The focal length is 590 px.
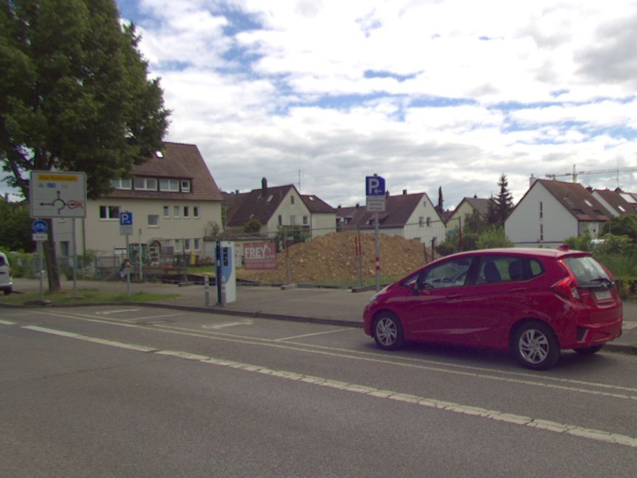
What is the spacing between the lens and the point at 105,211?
55770 mm

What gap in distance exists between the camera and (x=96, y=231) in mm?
55112

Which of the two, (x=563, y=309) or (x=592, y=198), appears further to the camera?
(x=592, y=198)

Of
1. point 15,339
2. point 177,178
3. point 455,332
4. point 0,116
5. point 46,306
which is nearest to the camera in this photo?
point 455,332

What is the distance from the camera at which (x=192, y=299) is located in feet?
62.9

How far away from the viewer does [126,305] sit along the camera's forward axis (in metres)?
19.5

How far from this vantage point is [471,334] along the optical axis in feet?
25.4

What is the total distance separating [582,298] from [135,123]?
20.6m

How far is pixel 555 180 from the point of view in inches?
2910

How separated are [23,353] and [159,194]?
50.3 m

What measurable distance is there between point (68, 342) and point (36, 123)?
11417 millimetres

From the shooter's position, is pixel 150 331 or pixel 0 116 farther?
pixel 0 116

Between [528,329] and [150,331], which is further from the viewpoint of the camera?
[150,331]

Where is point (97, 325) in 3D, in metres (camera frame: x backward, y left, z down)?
(-13.62, 4.76, 1.85)

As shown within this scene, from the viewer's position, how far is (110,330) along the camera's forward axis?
12.7 m

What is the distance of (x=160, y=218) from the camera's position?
193 feet

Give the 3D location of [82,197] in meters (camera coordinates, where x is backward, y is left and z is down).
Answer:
(-21.15, 7.83, -1.36)

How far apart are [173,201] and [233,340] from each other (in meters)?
50.9

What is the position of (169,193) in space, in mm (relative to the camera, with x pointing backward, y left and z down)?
(-59470, 14134, -4252)

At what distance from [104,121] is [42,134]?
2.02m

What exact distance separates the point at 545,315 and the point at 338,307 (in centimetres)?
785

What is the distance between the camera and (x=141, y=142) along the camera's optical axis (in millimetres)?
25060

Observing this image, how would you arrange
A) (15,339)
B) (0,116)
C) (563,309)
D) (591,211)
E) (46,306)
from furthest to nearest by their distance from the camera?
(591,211) → (0,116) → (46,306) → (15,339) → (563,309)
